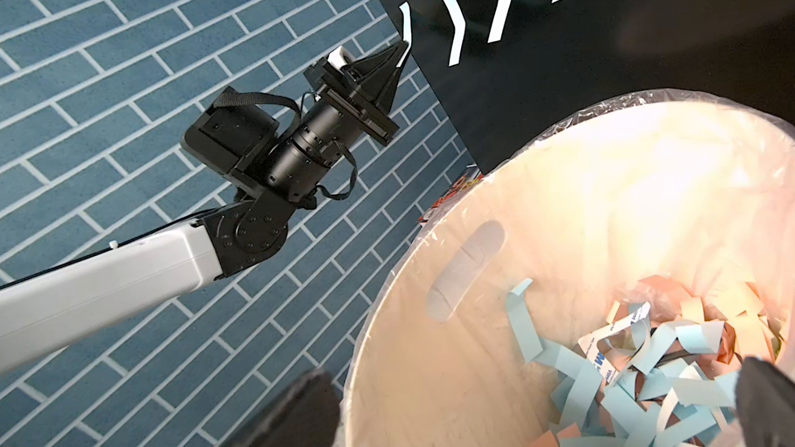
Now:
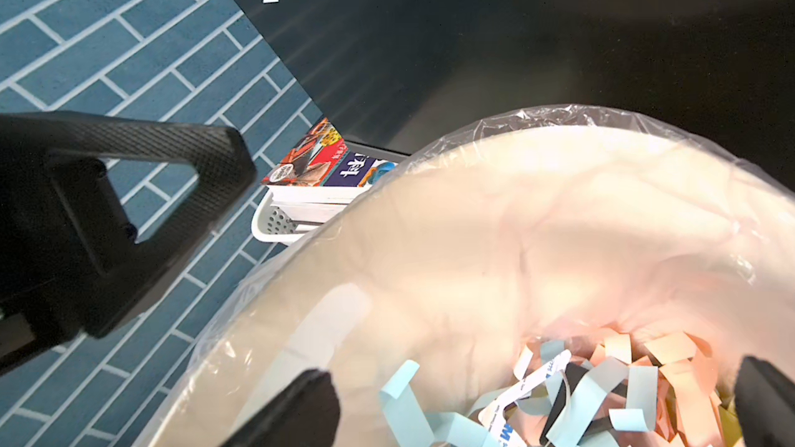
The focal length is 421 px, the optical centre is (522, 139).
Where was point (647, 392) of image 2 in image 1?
[714, 334]
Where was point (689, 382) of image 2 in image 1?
[747, 324]
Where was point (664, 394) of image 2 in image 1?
[727, 333]
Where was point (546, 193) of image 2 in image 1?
[622, 161]
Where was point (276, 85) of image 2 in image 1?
[429, 149]
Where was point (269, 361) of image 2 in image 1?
[451, 253]
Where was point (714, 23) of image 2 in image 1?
[717, 35]
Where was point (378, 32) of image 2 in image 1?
[514, 78]
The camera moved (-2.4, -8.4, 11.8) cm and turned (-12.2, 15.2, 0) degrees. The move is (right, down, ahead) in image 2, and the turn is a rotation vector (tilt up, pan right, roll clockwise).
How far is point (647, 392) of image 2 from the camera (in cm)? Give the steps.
Match in image 1: (714, 334)
Lens distortion: small, but non-square pixels can throw off triangulation
Estimated depth ≈ 27.1 cm
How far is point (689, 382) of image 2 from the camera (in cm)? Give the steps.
Match in image 1: (747, 324)
Lens distortion: small, but non-square pixels can throw off triangulation
Estimated depth ≈ 25.9 cm
